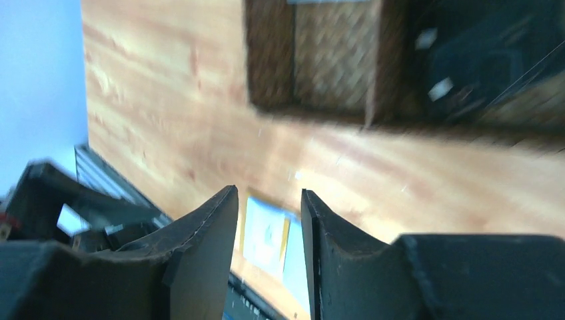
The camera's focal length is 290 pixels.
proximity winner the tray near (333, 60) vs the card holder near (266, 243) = the tray
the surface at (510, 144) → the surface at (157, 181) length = 502 millimeters
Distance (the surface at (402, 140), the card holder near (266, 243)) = 214 millimeters
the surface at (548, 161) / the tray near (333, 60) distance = 183 millimeters
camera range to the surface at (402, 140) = 255 millimeters
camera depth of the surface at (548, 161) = 201 millimeters
